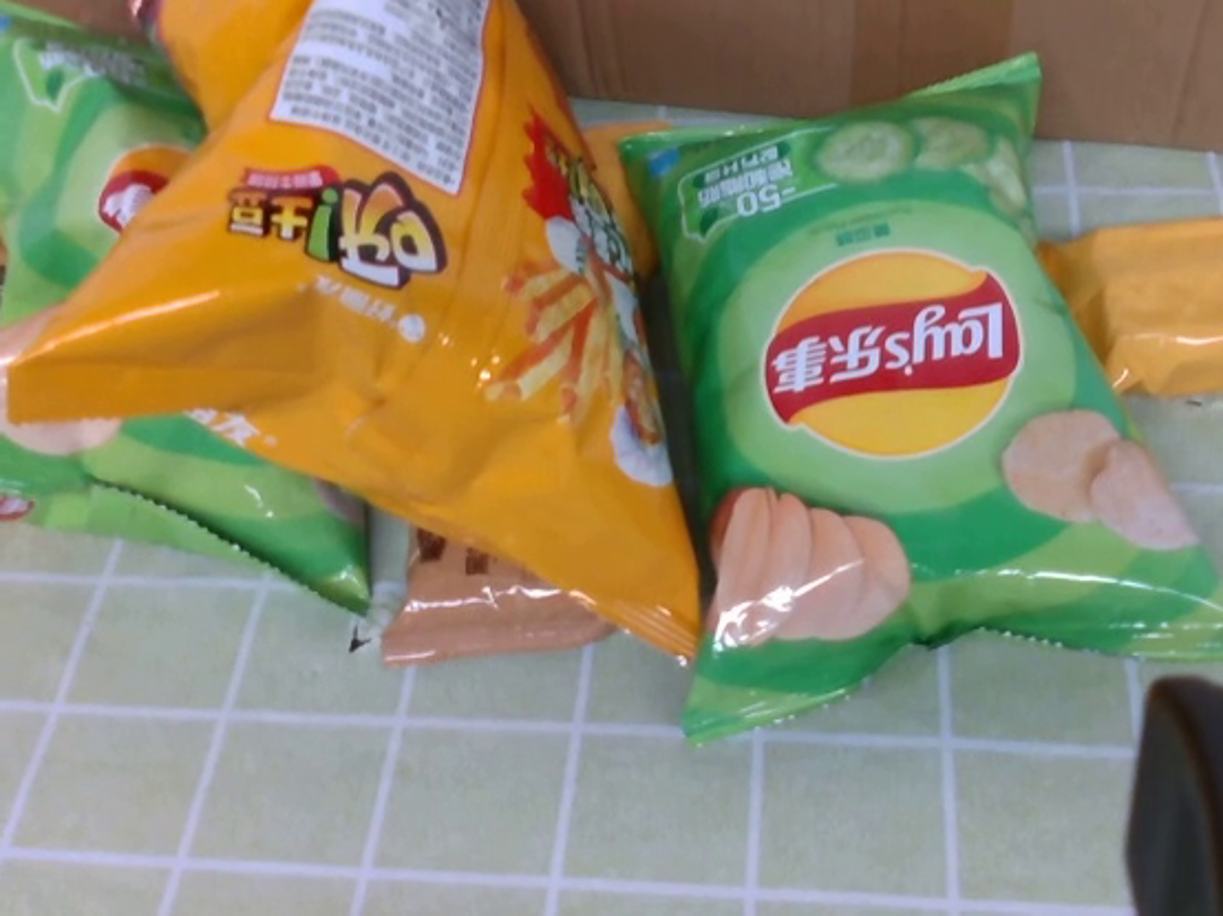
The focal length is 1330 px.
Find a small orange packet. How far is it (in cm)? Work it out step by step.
Position in the image: (1193, 299)
Opposite edges: (1186, 218), (1202, 394)
Span in pixels = sqrt((1202 - 1186)**2 + (394 - 218)**2) = 177 px
Actual span ~ 5.5 cm
Distance = focal length * actual span / span in pixels = 1330 * 5.5 / 177 = 41.3 cm
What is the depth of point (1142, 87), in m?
0.443
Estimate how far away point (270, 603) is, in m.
0.381
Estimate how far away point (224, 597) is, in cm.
38.4
